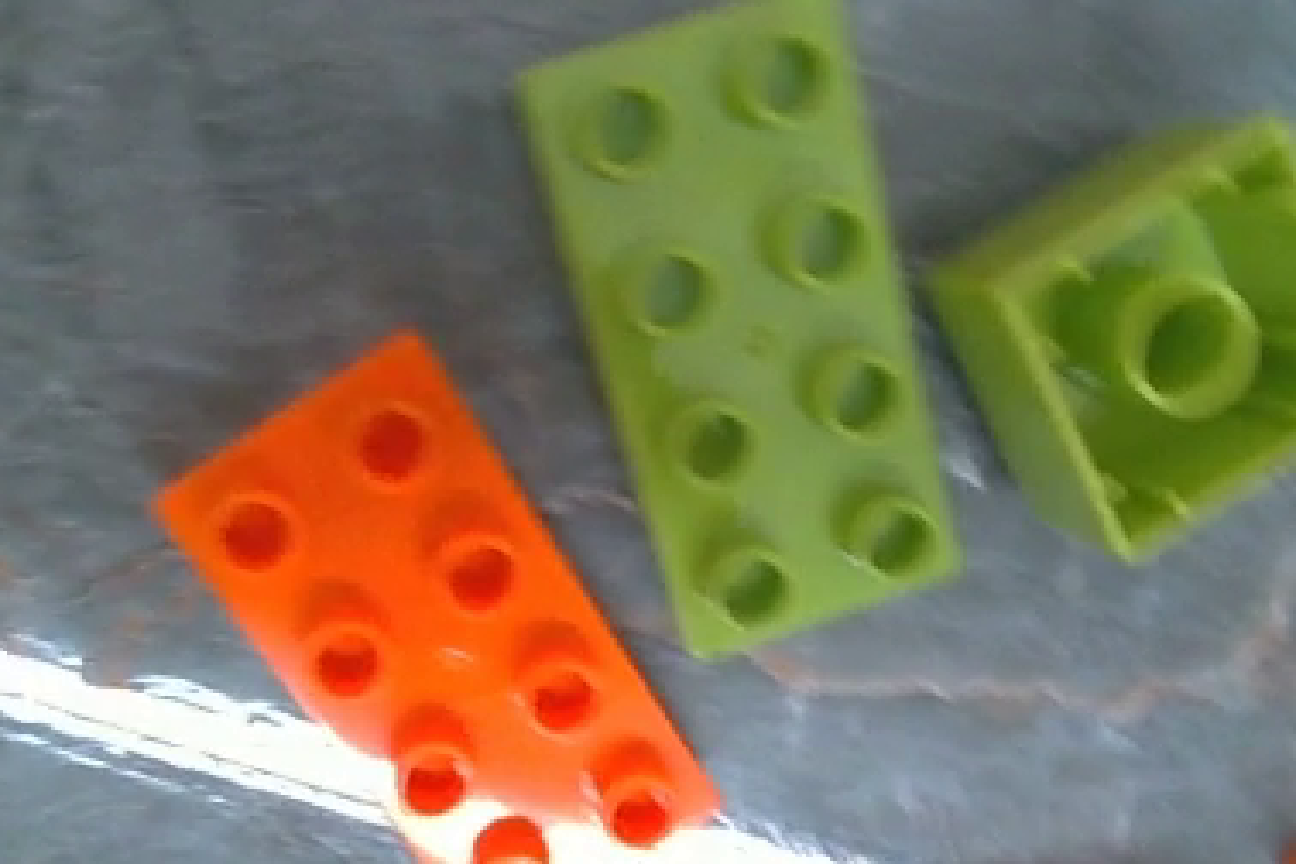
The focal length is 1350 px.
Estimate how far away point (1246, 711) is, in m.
0.168
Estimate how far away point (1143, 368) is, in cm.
13.5
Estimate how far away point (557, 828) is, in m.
0.148
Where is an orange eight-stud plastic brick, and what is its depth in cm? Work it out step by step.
Location: (437, 632)
Endpoints: (325, 726), (570, 567)
Apparent span = sqrt((570 - 325)^2 + (726 - 567)^2) = 292 px
Physical span: about 3.0 cm
Distance = focal length * physical span / apparent span = 1350 * 3.0 / 292 = 13.9 cm
